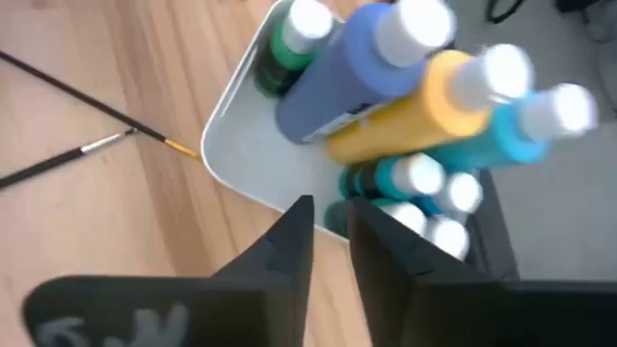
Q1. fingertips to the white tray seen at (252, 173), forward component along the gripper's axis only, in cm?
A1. Approximately 15.5 cm.

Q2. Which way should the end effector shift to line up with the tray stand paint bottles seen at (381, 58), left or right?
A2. That's right.

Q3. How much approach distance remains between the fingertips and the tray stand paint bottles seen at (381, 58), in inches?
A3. Roughly 2.7 in ahead of the tips.

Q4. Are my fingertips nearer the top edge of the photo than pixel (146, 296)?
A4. Yes.

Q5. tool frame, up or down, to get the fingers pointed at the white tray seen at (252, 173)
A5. Move down.

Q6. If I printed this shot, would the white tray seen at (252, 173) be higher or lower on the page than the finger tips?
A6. In the shot, the white tray seen at (252, 173) appears higher than the finger tips.

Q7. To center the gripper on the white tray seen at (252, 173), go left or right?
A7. The white tray seen at (252, 173)? left.

